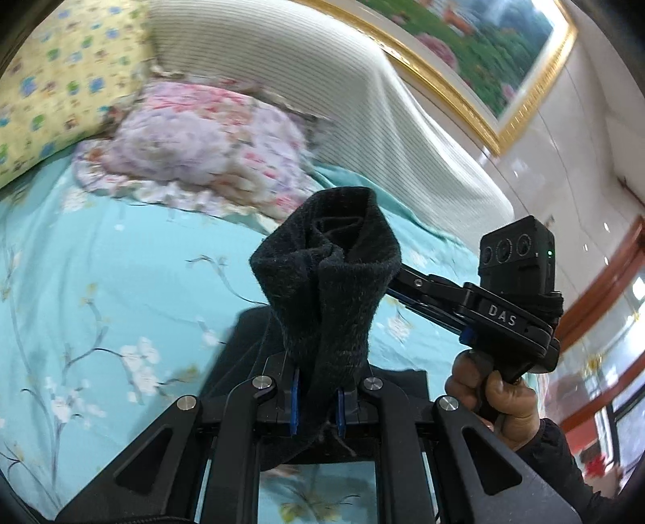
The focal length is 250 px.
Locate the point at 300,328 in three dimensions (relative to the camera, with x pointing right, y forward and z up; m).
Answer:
(-0.005, 0.083, -0.020)

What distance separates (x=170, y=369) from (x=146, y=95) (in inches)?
18.32

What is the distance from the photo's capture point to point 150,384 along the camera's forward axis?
0.578ft

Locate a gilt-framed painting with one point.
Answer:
(464,44)

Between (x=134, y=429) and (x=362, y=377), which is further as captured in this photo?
(x=134, y=429)

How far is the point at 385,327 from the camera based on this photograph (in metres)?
0.405

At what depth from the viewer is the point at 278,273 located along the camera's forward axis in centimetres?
7.5

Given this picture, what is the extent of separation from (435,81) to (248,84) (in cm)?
58.9

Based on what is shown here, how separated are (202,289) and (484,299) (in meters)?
0.284

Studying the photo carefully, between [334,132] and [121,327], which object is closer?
[121,327]

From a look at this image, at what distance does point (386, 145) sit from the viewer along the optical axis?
1.738 feet

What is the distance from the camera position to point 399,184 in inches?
24.08

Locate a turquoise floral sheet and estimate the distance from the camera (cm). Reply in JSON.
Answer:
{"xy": [121, 282], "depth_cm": 21.9}

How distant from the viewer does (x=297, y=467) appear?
19.1 cm

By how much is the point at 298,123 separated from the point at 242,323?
0.400m

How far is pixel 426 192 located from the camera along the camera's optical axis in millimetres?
651

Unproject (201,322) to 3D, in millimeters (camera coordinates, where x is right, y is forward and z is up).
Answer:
(-130, 253, -58)

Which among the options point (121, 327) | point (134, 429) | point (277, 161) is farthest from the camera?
point (277, 161)

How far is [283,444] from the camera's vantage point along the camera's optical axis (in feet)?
0.318
